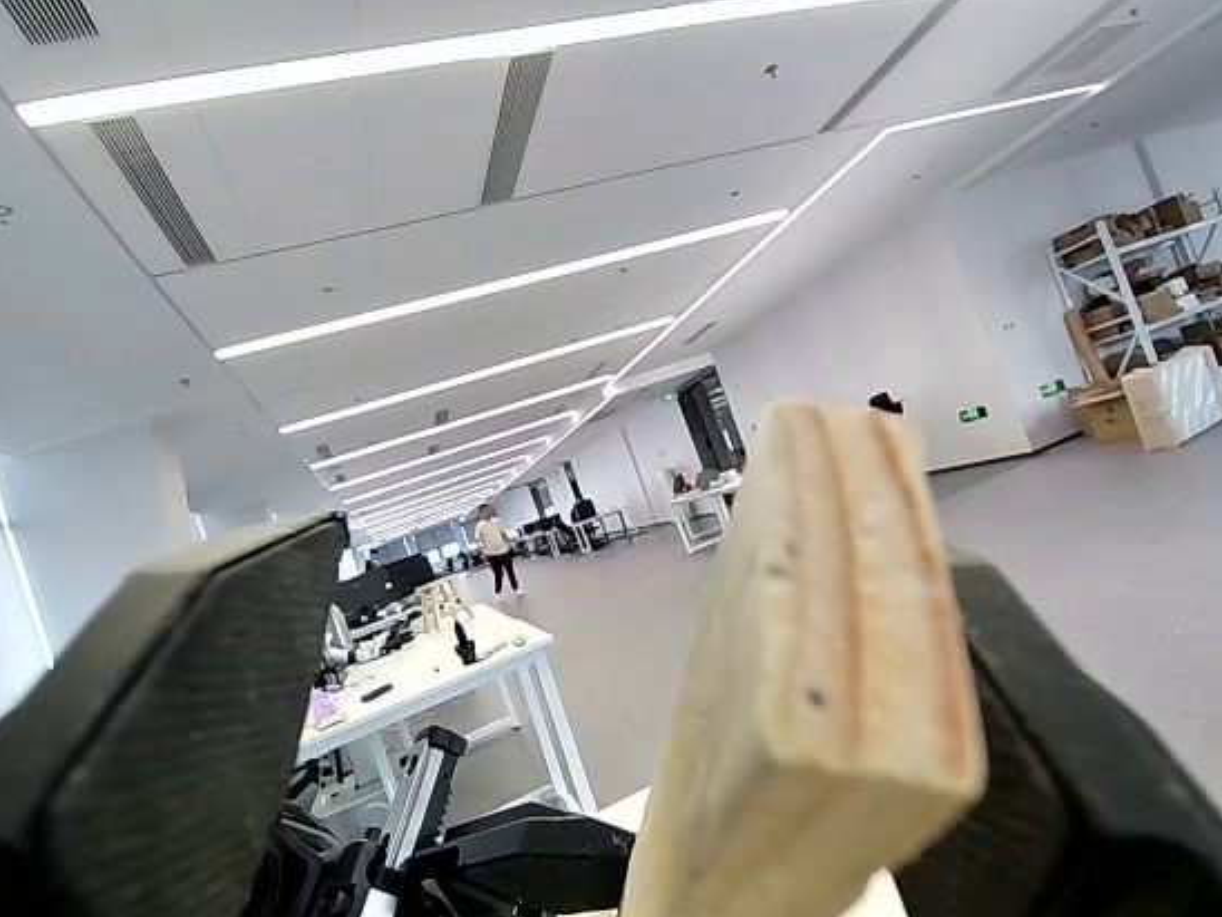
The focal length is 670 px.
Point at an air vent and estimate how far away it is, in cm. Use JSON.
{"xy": [47, 14], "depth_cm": 175.3}
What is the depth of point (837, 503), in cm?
7.1
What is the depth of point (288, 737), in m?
0.085
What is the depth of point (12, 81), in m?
1.878
